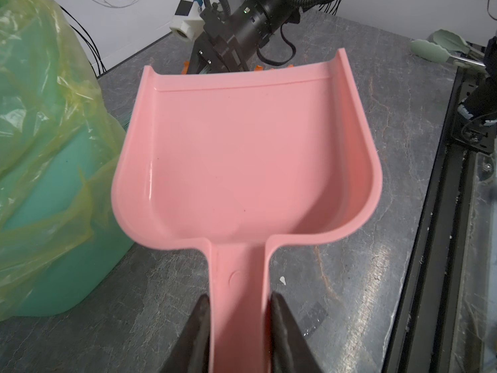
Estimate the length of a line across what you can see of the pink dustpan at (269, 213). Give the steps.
Actual size: about 11.4 cm
Edges: (121, 226), (376, 204)
Size in the image = sqrt((376 - 121)^2 + (226 - 204)^2) = 256 px
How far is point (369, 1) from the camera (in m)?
0.686
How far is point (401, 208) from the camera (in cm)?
36.0
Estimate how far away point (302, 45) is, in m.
0.614
